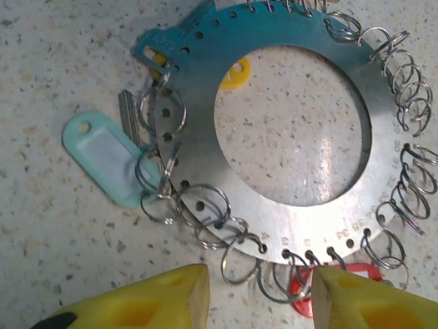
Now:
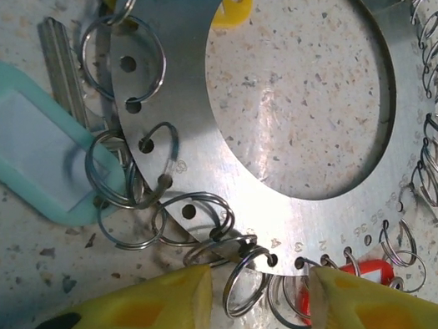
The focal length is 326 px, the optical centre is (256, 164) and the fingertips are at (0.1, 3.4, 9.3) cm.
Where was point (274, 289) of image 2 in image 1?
[266, 274]
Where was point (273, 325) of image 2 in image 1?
[266, 303]
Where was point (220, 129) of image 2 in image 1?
[225, 153]
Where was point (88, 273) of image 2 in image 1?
[133, 241]
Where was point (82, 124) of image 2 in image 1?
[136, 145]
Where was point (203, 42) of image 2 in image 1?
[213, 97]
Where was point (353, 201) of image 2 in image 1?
[334, 210]
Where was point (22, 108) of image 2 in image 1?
[107, 136]
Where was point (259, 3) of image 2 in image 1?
[256, 72]
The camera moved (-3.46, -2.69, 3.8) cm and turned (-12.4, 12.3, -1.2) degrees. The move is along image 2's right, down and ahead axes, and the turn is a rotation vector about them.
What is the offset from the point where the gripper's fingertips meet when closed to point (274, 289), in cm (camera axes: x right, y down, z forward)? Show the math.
In image 1: (266, 274)
Lens distortion: small
Corrected for the turn = (266, 274) rotated by (12.4, -12.3, 1.2) degrees = (195, 200)
Parallax in y = 200 − 289 = -89 px
Pixels from centre = 200 − 164 = 36 px
Depth = (focal length × move down − pixels from centre × move ahead) / parallax = (326 × (-2.69) − 36 × 3.8) / (-89) = (-876.94 − 136.8) / (-89) = -1013.74 / (-89) = 11.4 cm
Right of the camera = (x − centre x) × depth / focal length = (274 − 256) × 11.4 / 326 = 0.6 cm
Down from the camera = (y − centre y) × depth / focal length = (289 − 164) × 11.4 / 326 = 4.4 cm
From the fingertips = (right, down, depth) − fingertips = (0.6, 4.4, 11.4) − (0.1, 3.4, 9.3) = (0.5, 1.0, 2.1) cm
Between the fingers? maybe
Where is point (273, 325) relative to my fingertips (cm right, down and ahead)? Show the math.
In image 1: (266, 303)
Lens distortion: small
Corrected for the turn = (266, 303) rotated by (12.4, -12.3, 1.2) degrees = (195, 226)
Parallax in y = 226 − 325 = -99 px
Pixels from centre = 226 − 164 = 62 px
Depth = (focal length × move down − pixels from centre × move ahead) / parallax = (326 × (-2.69) − 62 × 3.8) / (-99) = (-876.94 − 235.6) / (-99) = -1112.54 / (-99) = 11.2 cm
Right of the camera = (x − centre x) × depth / focal length = (273 − 256) × 11.2 / 326 = 0.6 cm
Down from the camera = (y − centre y) × depth / focal length = (325 − 164) × 11.2 / 326 = 5.5 cm
From the fingertips = (right, down, depth) − fingertips = (0.6, 5.5, 11.2) − (0.1, 3.4, 9.3) = (0.5, 2.1, 1.9) cm
Between the fingers? no
